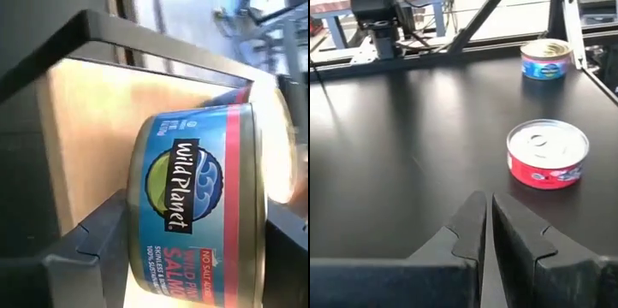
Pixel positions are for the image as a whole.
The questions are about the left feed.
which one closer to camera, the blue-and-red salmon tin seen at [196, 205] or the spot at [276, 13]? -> The blue-and-red salmon tin seen at [196, 205].
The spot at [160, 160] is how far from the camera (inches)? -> 3.4 in.
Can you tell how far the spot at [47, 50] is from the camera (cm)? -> 11.5 cm.
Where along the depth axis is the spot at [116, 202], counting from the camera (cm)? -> 9.2 cm.
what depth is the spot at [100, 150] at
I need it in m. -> 0.135 m.
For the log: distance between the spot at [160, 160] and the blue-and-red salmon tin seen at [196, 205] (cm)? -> 1.8 cm.
